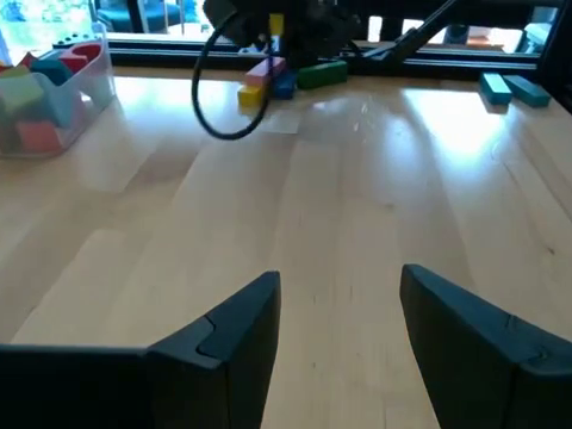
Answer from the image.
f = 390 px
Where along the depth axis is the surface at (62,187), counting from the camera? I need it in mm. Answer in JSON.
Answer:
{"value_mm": 346}
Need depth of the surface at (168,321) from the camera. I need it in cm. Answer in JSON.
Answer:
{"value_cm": 23.6}
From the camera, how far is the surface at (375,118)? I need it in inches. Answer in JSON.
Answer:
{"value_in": 17.7}
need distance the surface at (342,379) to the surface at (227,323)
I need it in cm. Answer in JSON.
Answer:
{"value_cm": 16.0}
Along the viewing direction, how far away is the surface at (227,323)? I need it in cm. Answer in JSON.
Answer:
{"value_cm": 6.8}
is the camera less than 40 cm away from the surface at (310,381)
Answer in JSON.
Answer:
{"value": true}
